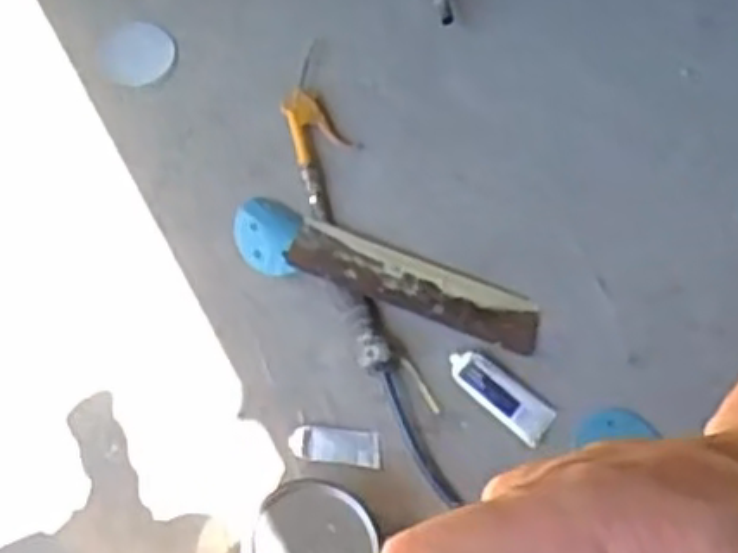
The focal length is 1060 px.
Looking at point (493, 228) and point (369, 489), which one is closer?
point (369, 489)

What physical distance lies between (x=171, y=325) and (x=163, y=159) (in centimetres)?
24.1

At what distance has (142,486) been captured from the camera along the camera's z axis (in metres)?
1.267

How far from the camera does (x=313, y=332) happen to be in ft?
4.461

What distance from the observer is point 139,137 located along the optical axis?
1.445 meters

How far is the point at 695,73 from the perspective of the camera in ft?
5.392

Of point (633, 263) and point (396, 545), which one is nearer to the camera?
point (396, 545)

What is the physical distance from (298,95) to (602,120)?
44.2 centimetres

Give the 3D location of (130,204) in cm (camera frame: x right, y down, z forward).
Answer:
(-32.4, -9.6, 142.1)

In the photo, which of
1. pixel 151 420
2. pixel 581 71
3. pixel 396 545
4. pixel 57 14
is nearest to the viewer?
pixel 396 545

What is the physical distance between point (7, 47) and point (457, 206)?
664mm

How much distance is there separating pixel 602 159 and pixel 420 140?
25.6 cm

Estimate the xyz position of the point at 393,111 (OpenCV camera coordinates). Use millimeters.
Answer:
(34, -239, 1546)

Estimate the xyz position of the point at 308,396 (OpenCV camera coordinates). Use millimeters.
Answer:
(-77, 147, 1343)

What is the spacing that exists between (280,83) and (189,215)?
0.781 feet

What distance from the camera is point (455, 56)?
1.601 meters

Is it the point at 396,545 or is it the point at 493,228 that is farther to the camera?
the point at 493,228

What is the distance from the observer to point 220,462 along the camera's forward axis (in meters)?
1.292

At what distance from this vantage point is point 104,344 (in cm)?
132.7

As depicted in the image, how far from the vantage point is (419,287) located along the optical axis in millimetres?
1402

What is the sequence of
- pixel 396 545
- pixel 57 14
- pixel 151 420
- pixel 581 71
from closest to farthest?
pixel 396 545, pixel 151 420, pixel 57 14, pixel 581 71

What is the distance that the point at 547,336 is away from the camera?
1429mm

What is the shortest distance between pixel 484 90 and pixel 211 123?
0.413 metres
